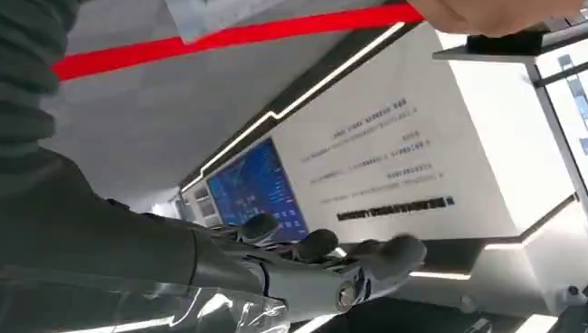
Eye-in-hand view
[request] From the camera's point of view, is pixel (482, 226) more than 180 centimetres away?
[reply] yes
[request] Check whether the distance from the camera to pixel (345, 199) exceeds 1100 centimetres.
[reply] no
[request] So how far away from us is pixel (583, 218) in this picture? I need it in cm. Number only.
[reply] 336
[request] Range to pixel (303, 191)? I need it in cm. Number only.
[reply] 543
